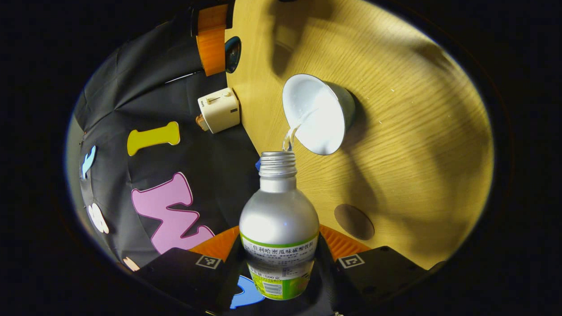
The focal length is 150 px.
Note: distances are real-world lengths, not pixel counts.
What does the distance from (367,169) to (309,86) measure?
0.342 ft

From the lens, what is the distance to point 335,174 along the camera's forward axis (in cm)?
18.0

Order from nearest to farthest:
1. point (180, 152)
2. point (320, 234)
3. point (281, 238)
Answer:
point (281, 238), point (320, 234), point (180, 152)

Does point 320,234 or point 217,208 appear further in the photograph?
point 217,208

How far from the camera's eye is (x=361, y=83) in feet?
0.263

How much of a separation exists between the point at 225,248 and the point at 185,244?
0.444 meters

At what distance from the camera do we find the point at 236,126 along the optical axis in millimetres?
597

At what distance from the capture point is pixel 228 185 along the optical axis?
0.485 metres

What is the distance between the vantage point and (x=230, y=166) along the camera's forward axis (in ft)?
1.705

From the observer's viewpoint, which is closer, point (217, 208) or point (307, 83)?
point (307, 83)

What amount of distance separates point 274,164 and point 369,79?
0.096 m

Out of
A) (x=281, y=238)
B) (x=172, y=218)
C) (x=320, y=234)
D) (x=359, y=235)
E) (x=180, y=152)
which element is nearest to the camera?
(x=281, y=238)

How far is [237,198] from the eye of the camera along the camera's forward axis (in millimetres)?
473

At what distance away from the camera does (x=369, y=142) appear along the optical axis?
4.22 inches

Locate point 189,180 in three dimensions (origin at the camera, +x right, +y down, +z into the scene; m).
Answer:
(-0.331, 0.093, 0.439)

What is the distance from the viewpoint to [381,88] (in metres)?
0.068

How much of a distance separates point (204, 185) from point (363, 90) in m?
0.527

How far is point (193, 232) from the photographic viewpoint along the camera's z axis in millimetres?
350

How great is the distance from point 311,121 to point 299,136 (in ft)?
0.070

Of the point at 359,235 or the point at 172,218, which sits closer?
the point at 359,235

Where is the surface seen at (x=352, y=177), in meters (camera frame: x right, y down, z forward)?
(0.084, 0.026, 0.152)

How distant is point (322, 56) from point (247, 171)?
0.496 m

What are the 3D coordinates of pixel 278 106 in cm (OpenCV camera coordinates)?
(-0.4, -9.7, 22.2)
